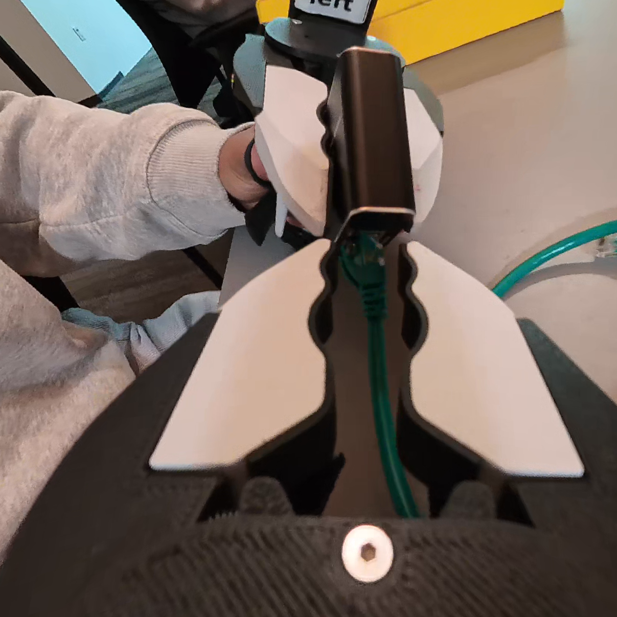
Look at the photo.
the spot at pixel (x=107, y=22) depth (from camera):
4034 mm.
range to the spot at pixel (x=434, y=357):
83 mm.
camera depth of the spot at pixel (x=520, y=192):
227 mm.
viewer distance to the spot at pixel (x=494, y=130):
270 mm.
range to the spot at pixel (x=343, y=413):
198 mm.
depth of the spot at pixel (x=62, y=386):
324 mm.
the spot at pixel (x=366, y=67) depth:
122 mm.
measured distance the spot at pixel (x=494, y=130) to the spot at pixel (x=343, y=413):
226 mm.
